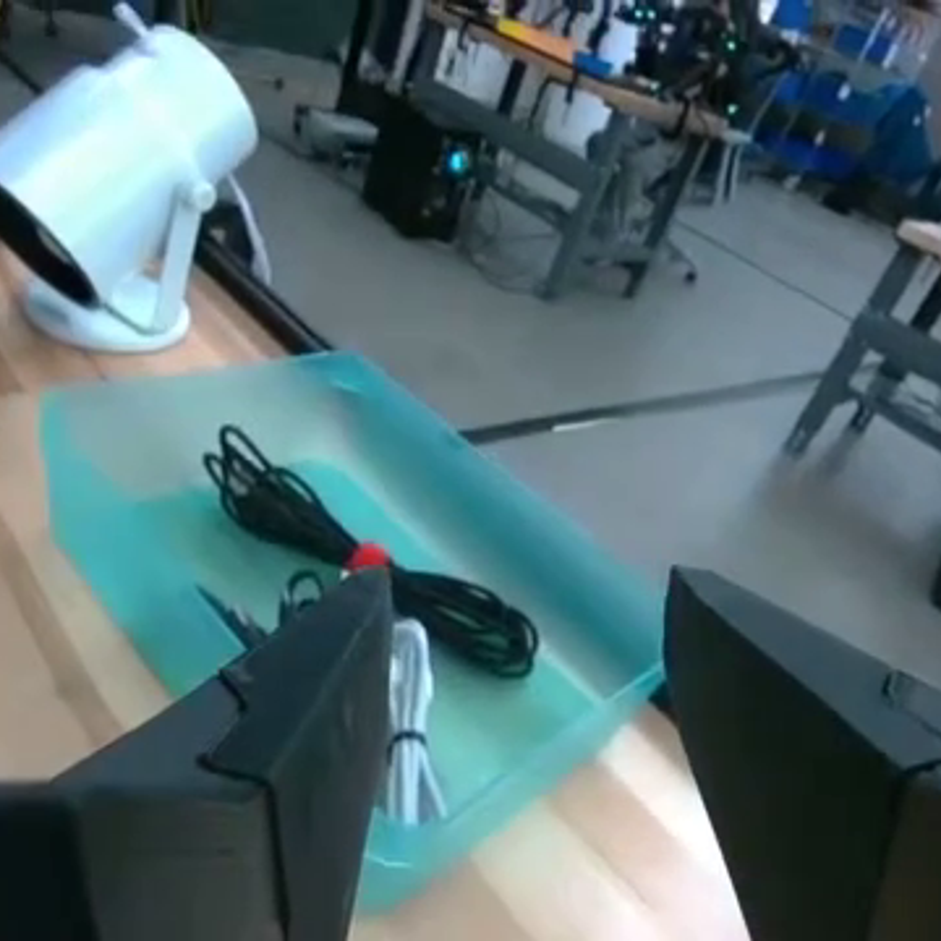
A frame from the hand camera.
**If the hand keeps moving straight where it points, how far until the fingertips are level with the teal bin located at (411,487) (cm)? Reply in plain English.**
Projected onto the approach axis, the distance from the fingertips to the teal bin located at (411,487) comes to 35.1 centimetres.

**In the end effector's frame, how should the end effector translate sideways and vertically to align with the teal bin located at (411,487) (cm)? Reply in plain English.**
The alignment correction needed for the teal bin located at (411,487) in gripper coordinates is 4.0 centimetres left and 12.6 centimetres down.

